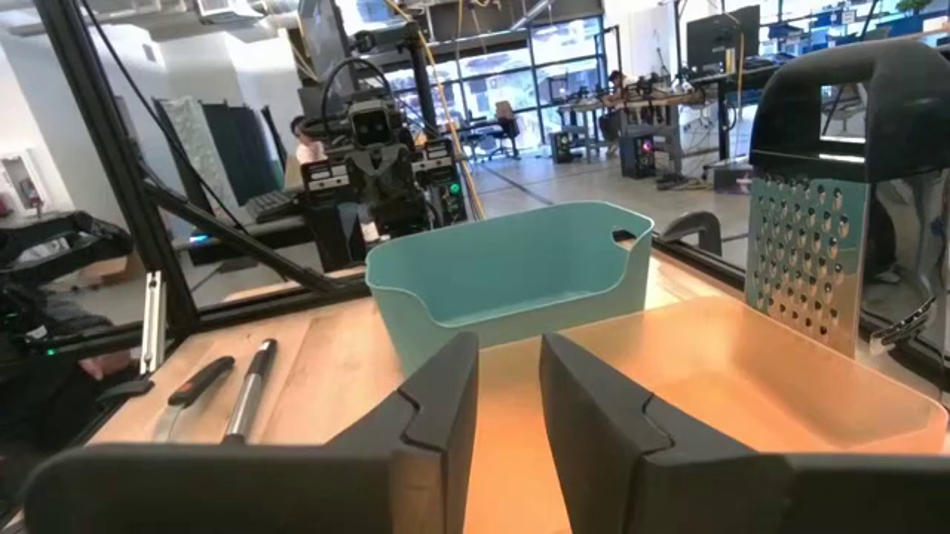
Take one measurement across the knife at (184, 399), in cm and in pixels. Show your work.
Real span ≈ 12.0 cm
Edges: (154, 435), (223, 356)
Apparent span = √((223 - 154)² + (435 - 356)²) = 105 px
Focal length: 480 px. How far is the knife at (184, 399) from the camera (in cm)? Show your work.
Depth = focal length · real span / apparent span = 480 · 12.0 / 105 = 54.9 cm
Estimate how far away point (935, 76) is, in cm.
25.4
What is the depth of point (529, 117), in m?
5.342
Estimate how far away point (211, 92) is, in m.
4.805
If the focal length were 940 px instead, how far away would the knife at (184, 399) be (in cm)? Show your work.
Depth = focal length · real span / apparent span = 940 · 12.0 / 105 = 107.4 cm
